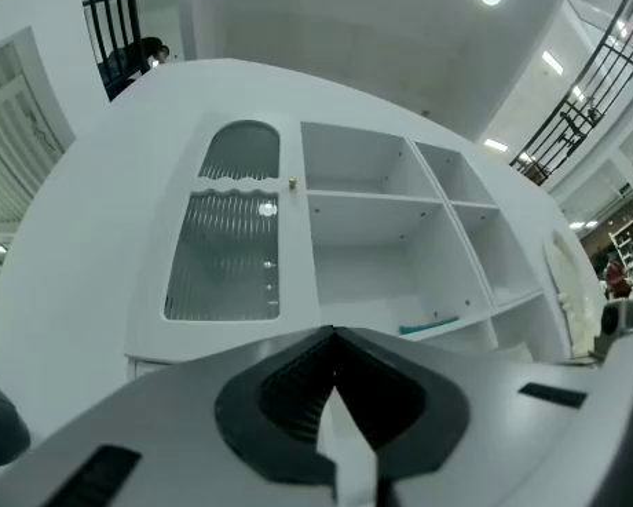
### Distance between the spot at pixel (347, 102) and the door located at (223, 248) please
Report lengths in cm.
147.7

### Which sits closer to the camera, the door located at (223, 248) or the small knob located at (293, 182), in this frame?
door

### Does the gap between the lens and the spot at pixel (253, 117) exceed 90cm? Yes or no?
no

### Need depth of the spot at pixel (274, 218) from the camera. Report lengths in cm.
38.7

